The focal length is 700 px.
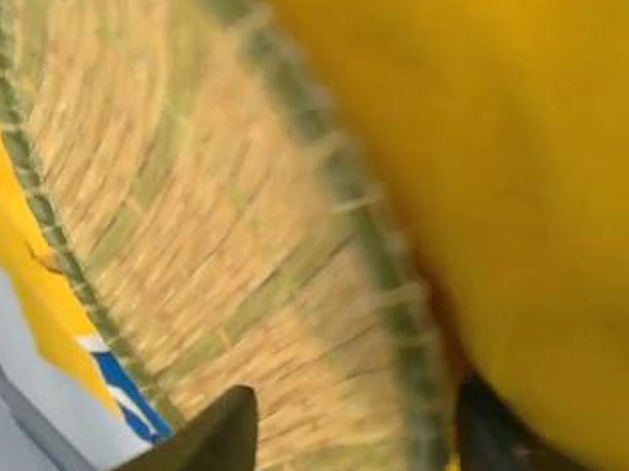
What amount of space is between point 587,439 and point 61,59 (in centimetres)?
15.8

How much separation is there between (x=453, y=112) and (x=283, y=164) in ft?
0.131

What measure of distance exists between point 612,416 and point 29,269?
1.081 ft

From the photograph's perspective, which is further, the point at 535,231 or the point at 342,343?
the point at 342,343

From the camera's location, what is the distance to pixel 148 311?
23.2 cm

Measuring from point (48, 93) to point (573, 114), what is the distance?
15.9cm

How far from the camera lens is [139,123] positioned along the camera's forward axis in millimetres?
181

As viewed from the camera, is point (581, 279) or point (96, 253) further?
point (96, 253)

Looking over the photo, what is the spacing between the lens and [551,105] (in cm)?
9.4

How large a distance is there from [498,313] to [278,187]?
0.052 m

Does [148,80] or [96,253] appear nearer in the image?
[148,80]

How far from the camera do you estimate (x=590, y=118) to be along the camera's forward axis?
0.295ft

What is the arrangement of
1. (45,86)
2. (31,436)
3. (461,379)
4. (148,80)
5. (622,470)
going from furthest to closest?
(31,436), (45,86), (148,80), (461,379), (622,470)

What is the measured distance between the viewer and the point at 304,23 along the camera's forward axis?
0.124 m

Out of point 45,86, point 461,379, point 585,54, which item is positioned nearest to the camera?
point 585,54

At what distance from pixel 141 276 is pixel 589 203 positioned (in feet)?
0.529

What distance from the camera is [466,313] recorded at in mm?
123

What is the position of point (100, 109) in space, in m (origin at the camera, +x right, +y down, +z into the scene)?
(-0.056, -0.033, 0.193)

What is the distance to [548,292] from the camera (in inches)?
4.21

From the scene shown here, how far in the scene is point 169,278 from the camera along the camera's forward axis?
0.701ft

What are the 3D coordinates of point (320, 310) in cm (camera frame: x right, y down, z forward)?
(0.2, 1.6, 15.2)

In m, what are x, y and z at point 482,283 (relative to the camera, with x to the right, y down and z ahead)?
(0.029, 0.008, 0.117)

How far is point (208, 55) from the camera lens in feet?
0.452
